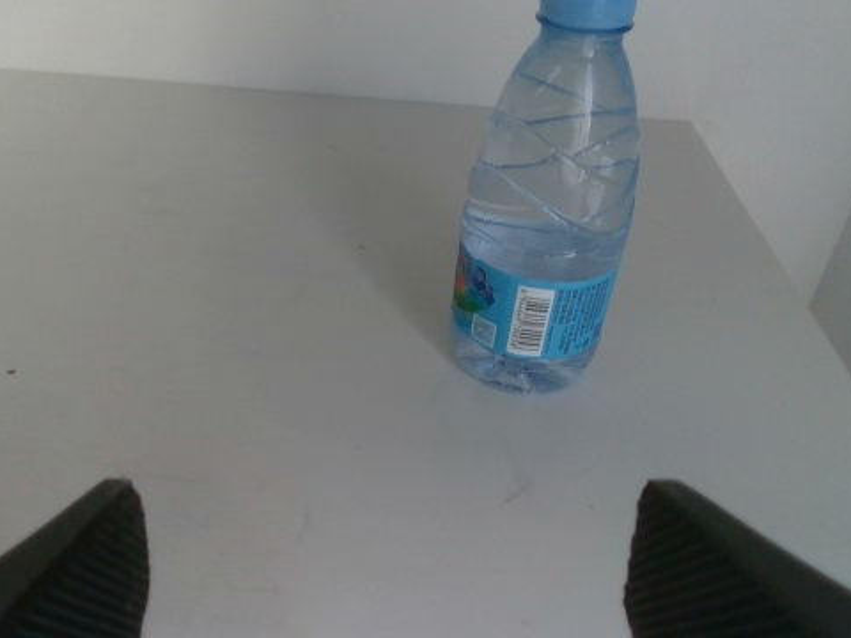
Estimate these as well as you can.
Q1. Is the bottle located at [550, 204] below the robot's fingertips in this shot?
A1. no

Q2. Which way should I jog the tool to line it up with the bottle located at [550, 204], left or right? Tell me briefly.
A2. right

